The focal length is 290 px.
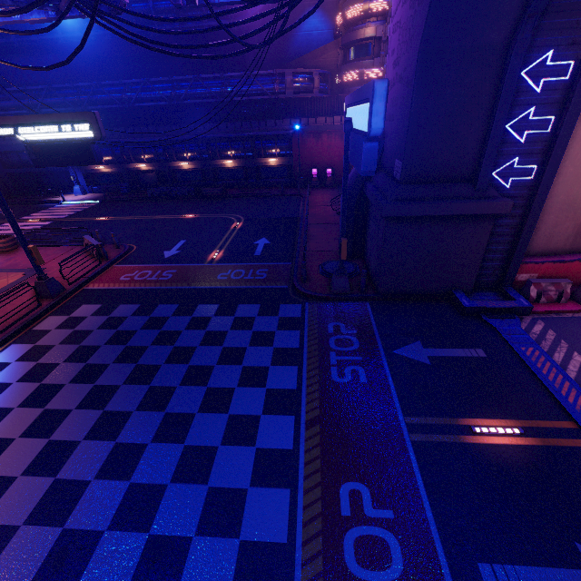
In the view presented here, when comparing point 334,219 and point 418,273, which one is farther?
point 334,219

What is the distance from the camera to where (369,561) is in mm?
5242

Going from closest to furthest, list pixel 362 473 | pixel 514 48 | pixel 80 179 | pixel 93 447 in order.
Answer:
1. pixel 362 473
2. pixel 93 447
3. pixel 514 48
4. pixel 80 179

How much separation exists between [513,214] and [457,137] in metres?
3.73

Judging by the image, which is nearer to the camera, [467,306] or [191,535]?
[191,535]

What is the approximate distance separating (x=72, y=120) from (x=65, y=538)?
468 inches

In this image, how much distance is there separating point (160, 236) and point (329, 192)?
1734cm

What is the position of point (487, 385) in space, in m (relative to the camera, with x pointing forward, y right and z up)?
(8.45, 5.71, -2.76)

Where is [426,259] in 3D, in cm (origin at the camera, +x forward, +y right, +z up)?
(1162, 543, 125)

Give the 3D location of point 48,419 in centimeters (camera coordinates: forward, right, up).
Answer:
(812, -677, -362)

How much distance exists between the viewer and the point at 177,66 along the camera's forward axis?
1471 inches

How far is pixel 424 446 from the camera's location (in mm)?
7000

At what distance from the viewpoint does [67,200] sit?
32500mm

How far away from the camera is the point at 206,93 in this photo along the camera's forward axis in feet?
92.0

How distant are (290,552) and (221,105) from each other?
34.4 meters

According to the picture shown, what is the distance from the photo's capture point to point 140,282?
49.1ft

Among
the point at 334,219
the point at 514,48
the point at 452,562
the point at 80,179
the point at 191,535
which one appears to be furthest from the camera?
the point at 80,179

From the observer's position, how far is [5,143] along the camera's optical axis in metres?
32.9

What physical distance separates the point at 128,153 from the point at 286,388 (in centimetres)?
3538

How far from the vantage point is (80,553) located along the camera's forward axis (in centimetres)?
554

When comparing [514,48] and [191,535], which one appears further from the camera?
[514,48]

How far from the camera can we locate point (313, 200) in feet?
89.7

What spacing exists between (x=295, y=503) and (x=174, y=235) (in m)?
19.2
